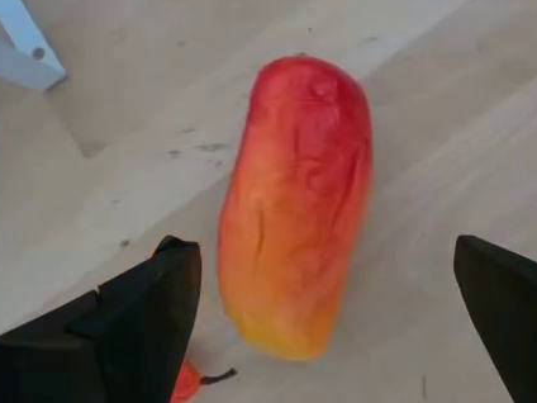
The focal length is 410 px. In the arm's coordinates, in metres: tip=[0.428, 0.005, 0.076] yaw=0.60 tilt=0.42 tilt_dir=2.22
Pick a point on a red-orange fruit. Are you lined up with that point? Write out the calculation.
Red-orange fruit: at (295, 204)
Where the gripper would land: (320, 240)
Offset right in the image ≈ -0.010 m
Offset up in the image ≈ 0.013 m
Image right, in the arm's axes = (cos(yaw), sin(yaw)) = (cos(0.60), sin(0.60)) = (0.825, 0.565)
Image up, in the arm's axes = (-sin(yaw), cos(yaw)) = (-0.565, 0.825)
Move = offset right * image right + offset up * image up = -0.010 * (0.825, 0.565) + 0.013 * (-0.565, 0.825) = (-0.016, 0.005) m
New position = tip + move = (0.428, 0.005) + (-0.016, 0.005) = (0.412, 0.010) m
Distance to move = sqrt((-0.016)^2 + 0.005^2) = 0.017 m
Lined up (within 0.02 m)? 0.017 < 0.02, so yes
